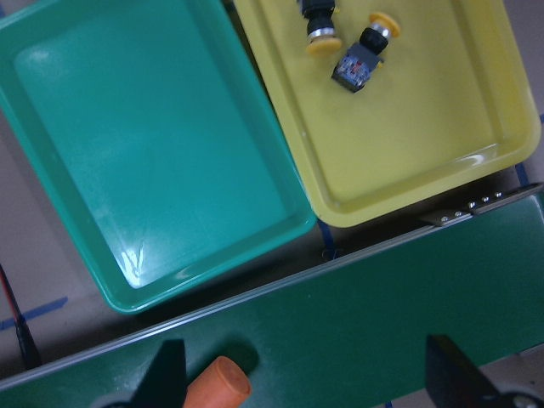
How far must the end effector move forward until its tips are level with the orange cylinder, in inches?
around 7.6 in
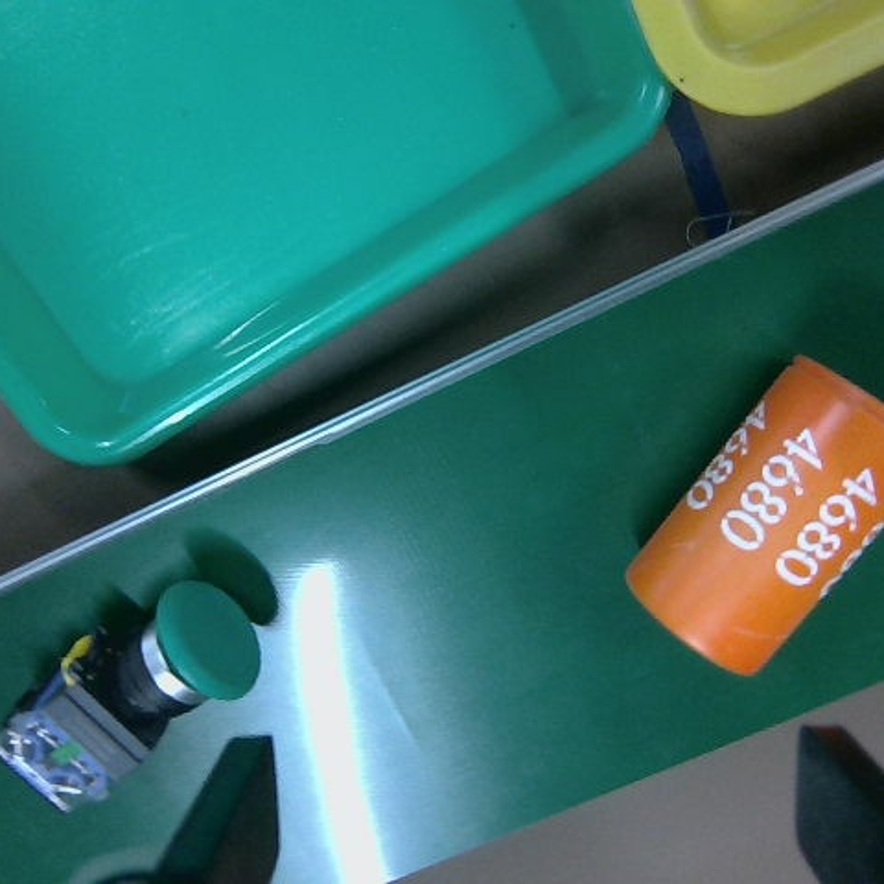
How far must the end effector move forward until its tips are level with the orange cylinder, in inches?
around 2.6 in
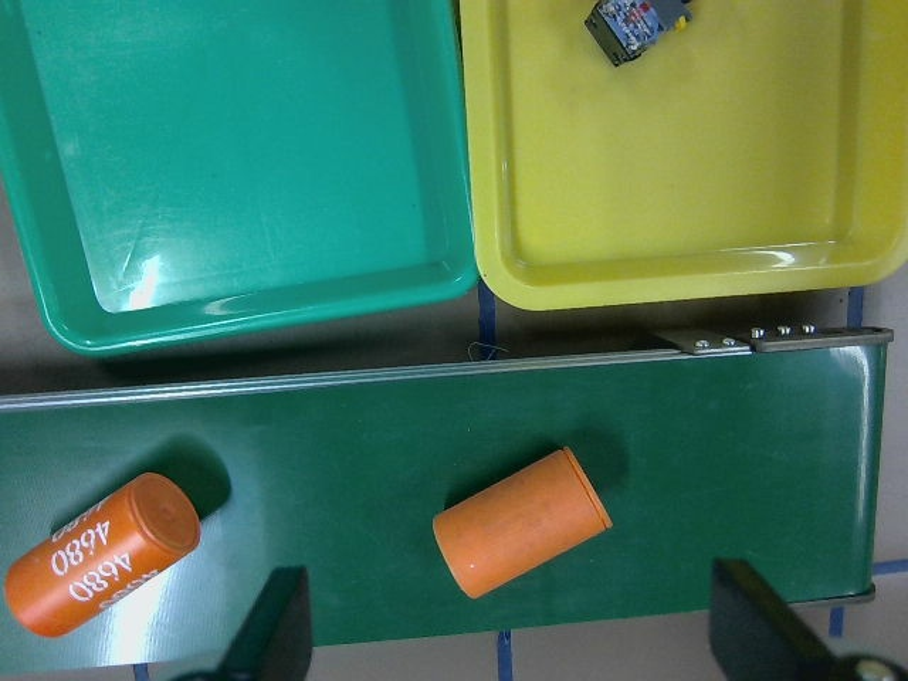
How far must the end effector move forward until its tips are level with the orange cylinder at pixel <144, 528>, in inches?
around 5.9 in
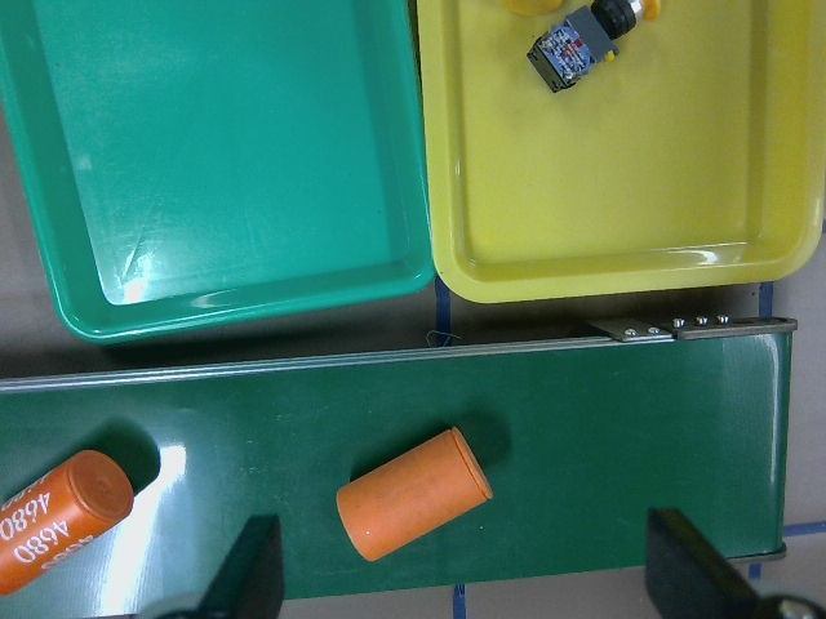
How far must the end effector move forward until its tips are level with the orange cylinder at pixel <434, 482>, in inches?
around 7.0 in
